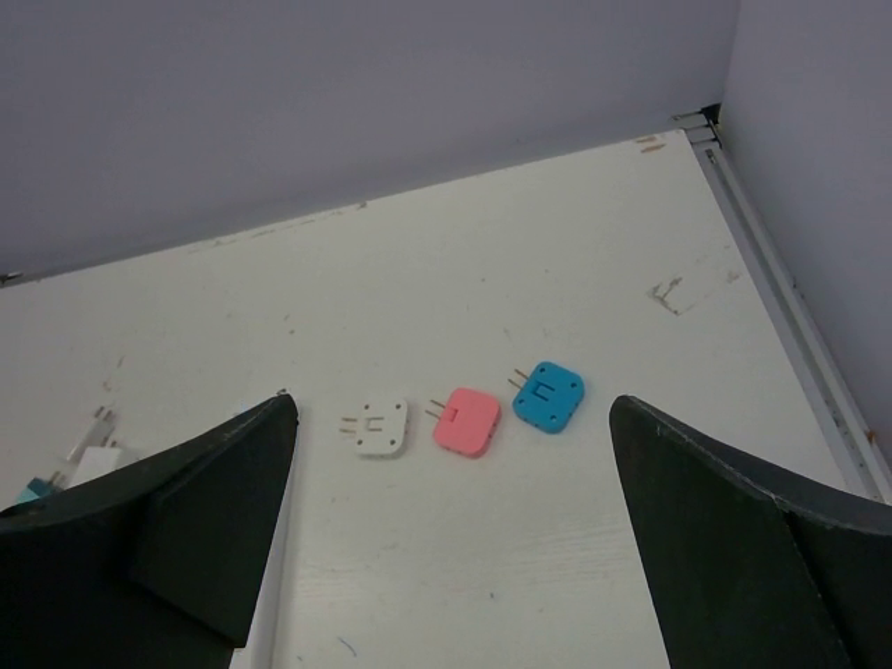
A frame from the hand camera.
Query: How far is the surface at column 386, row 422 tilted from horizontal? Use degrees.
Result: 0°.
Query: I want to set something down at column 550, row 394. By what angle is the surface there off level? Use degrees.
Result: 2°.
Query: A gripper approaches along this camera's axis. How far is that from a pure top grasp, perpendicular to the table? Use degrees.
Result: 36°.
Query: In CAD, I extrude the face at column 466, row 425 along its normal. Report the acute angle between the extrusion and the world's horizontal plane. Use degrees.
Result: 89°.
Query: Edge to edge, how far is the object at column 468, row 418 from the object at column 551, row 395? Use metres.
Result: 0.011 m.
